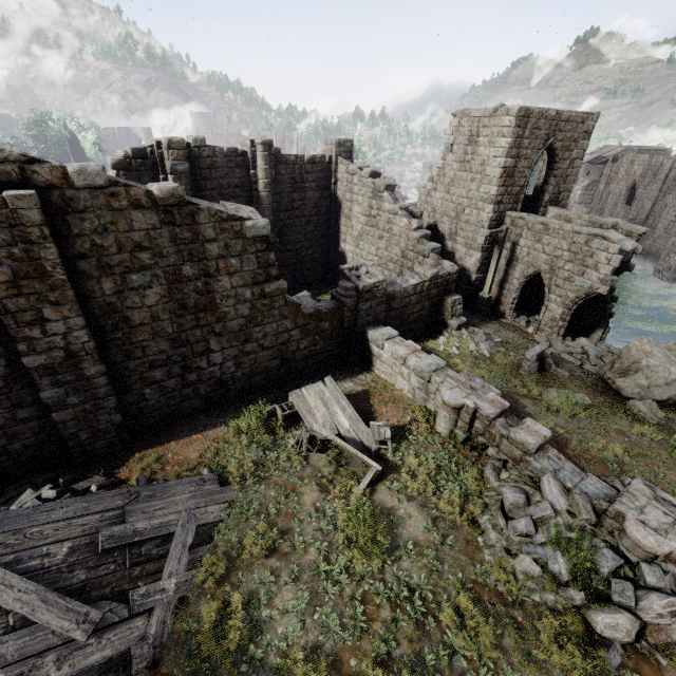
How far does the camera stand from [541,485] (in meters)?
7.88

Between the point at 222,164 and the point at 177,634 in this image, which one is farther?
the point at 222,164

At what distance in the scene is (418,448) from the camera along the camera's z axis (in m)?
9.63

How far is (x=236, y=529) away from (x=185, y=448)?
10.4 ft

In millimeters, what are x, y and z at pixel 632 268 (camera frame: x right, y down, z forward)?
(14156, -3329, 16266)

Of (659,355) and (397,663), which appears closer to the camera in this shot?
(397,663)

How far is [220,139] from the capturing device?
242 ft

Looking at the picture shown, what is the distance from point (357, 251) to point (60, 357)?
1549 cm

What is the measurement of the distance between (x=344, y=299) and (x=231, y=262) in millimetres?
4373

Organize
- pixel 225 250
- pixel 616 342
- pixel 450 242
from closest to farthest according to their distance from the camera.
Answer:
pixel 225 250
pixel 450 242
pixel 616 342

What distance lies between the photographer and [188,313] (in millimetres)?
9406

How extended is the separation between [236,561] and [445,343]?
11.7m

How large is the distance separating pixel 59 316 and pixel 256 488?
19.5 ft

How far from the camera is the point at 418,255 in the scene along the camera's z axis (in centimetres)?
1620

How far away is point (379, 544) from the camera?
22.9 ft

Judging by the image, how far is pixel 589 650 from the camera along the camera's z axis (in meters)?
5.56

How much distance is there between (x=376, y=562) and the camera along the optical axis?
6883 millimetres

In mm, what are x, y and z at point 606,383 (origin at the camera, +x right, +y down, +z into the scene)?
(10258, 1753, 12898)

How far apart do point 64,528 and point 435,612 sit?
7033 mm

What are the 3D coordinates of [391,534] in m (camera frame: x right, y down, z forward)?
(1.17, 4.33, 7.44)

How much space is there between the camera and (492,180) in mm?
16938

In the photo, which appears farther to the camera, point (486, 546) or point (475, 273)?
point (475, 273)

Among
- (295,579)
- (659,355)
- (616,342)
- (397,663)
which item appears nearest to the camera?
(397,663)
